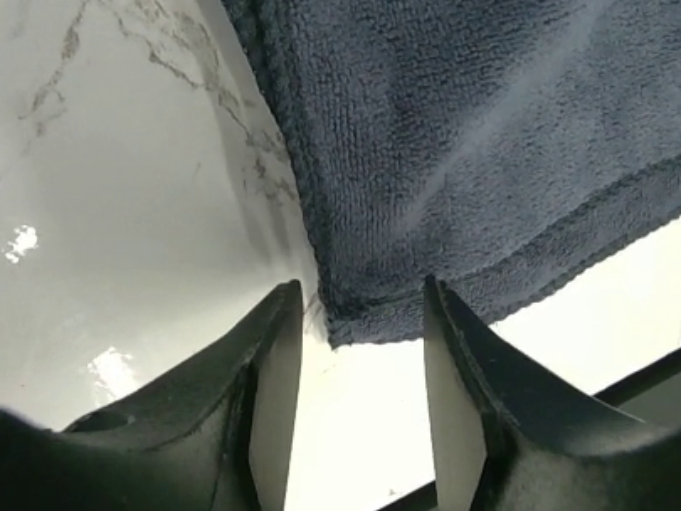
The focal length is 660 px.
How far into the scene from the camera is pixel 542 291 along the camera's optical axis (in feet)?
0.623

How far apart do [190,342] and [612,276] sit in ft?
0.449

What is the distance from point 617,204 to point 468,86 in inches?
3.14

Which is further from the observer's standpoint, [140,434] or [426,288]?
[426,288]

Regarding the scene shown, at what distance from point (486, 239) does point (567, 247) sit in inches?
1.47

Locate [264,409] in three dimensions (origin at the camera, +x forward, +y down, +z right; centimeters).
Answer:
(9.5, 2.2, -1.1)

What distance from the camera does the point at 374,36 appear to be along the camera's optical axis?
121 mm

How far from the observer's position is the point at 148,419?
7.7 cm

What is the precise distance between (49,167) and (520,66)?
0.096m

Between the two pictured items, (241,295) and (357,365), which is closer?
(241,295)

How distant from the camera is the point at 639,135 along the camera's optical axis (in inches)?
6.83

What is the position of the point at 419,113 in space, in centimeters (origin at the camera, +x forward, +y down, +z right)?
(13.0, -2.9, 1.6)

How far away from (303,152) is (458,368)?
0.056 meters

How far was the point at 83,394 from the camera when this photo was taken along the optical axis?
0.508 ft

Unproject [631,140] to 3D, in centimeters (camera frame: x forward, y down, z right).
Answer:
(17.3, -3.1, 7.9)

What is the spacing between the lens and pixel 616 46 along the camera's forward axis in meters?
0.155

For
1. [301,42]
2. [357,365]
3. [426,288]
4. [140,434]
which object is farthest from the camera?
[357,365]

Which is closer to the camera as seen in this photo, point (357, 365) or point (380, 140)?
point (380, 140)

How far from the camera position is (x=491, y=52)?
0.129 m

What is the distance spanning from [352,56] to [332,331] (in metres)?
0.073

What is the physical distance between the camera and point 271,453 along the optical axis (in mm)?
104

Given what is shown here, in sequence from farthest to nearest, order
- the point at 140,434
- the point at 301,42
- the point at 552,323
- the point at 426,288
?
the point at 552,323 > the point at 426,288 > the point at 301,42 > the point at 140,434

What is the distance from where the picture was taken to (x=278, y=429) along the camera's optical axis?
4.34 inches
